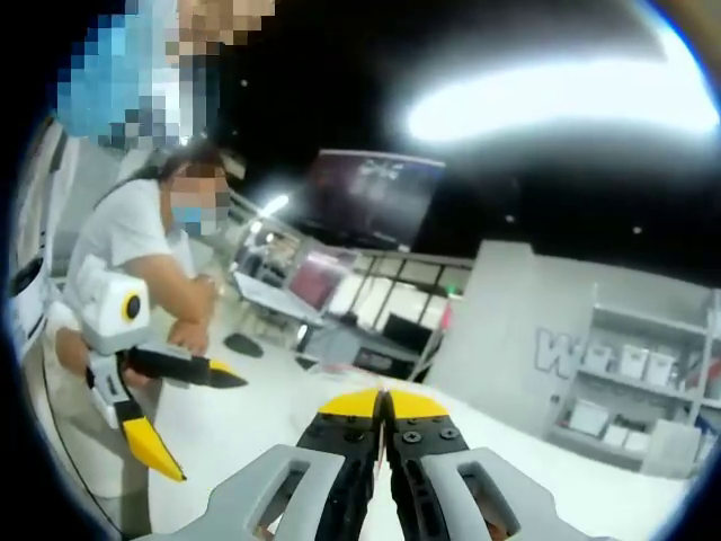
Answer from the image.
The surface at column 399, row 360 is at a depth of 2.65 m.
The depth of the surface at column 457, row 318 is 2.89 m.
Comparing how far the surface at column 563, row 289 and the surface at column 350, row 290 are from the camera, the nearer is the surface at column 563, row 289.
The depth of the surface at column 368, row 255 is 5.65 m.
